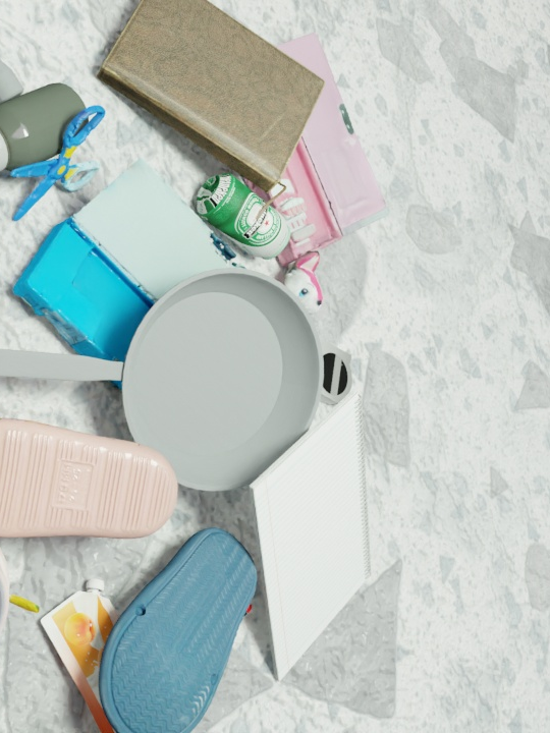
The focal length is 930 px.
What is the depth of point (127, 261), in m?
0.837
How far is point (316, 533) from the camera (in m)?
0.913
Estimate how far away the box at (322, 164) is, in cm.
105.3
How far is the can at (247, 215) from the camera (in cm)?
96.9
